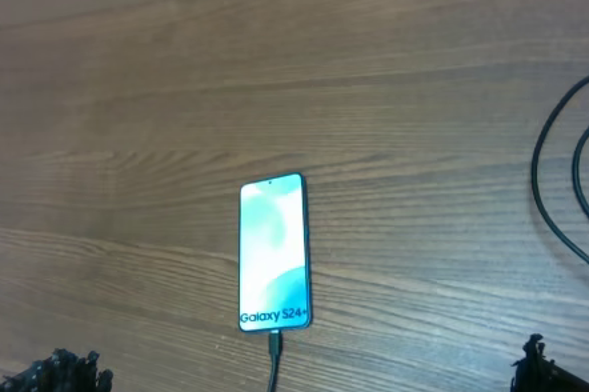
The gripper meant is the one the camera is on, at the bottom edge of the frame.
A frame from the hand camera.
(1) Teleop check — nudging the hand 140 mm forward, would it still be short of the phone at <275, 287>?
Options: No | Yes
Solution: Yes
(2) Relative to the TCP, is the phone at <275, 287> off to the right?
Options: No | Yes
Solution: No
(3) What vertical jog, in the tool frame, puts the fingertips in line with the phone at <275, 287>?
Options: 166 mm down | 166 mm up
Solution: 166 mm down
